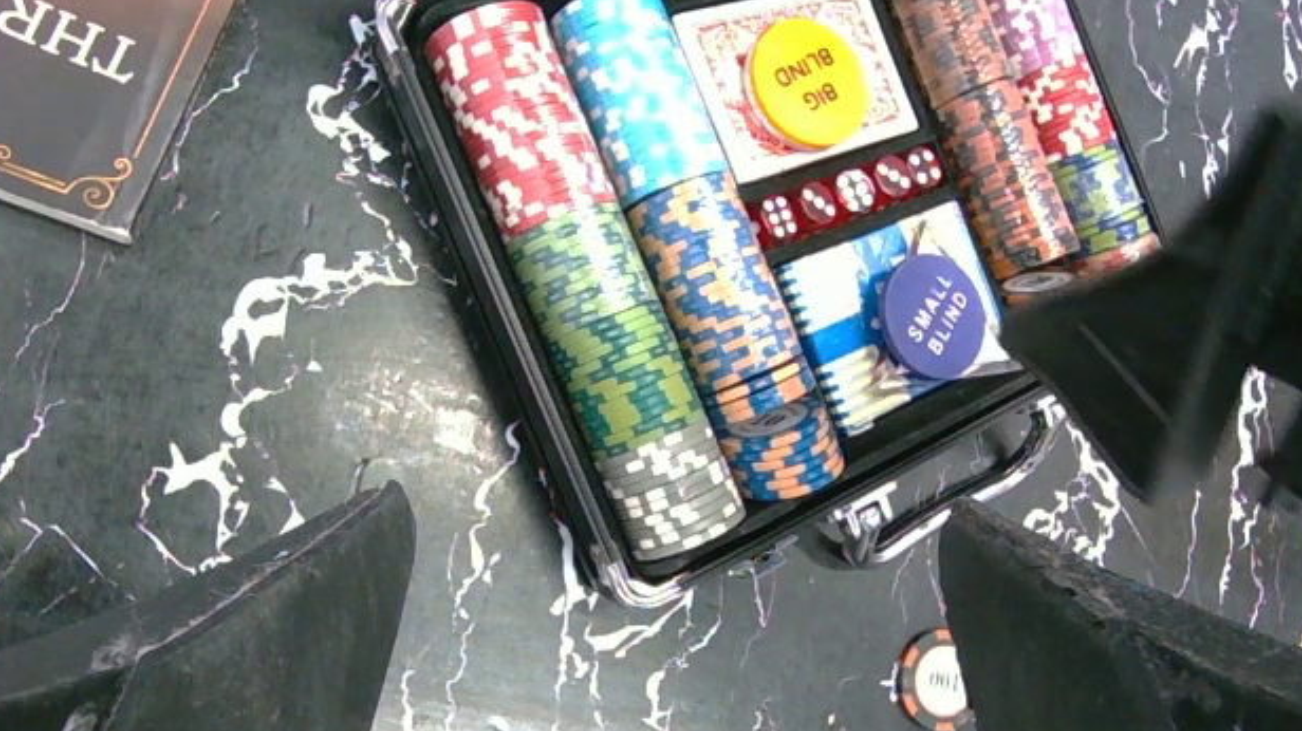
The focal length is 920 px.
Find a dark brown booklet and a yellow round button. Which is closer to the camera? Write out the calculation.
Dark brown booklet: pixel (17, 11), depth ≈ 25.6 cm
Yellow round button: pixel (802, 70), depth ≈ 33.3 cm
Comparison: 25.6 < 33.3
Answer: dark brown booklet
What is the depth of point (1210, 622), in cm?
9.2
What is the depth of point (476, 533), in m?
0.301
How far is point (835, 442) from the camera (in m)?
0.314
